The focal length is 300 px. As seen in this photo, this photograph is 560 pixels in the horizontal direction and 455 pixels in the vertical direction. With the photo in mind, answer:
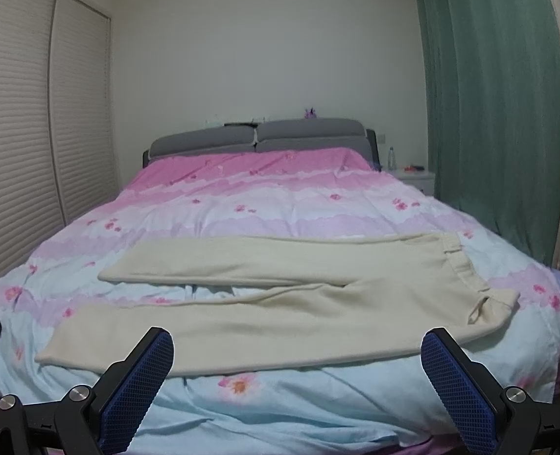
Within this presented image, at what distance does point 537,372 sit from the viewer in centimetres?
34.9

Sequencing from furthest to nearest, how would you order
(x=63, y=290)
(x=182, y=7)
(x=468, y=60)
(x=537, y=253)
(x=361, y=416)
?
(x=182, y=7)
(x=468, y=60)
(x=537, y=253)
(x=63, y=290)
(x=361, y=416)

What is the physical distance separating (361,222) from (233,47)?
7.130 ft

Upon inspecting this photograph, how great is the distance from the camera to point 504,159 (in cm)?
142.1

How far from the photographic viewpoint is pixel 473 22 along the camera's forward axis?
1362 mm

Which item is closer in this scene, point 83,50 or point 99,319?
point 99,319

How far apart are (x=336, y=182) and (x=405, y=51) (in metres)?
1.772

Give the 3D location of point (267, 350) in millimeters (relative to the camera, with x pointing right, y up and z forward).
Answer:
(-22, -191, 445)

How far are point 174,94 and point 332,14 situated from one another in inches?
60.99

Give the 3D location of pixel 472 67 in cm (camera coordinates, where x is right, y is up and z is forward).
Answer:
(127.7, 110.6, 153.2)

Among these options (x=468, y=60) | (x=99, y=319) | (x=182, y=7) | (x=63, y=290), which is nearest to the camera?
(x=99, y=319)

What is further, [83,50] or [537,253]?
[83,50]

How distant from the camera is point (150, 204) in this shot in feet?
4.447

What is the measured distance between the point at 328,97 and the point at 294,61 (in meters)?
0.434

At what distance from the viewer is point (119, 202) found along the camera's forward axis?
57.00 inches

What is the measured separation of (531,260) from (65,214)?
247.1cm

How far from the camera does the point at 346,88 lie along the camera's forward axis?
2356mm

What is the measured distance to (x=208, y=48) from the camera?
2273 millimetres

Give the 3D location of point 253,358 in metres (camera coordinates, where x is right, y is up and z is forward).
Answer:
(-0.041, -0.197, 0.425)

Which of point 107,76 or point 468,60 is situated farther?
point 107,76

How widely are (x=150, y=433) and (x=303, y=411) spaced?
212 mm

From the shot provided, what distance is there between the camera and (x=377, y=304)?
540 millimetres

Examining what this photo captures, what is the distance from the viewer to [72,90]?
5.666ft
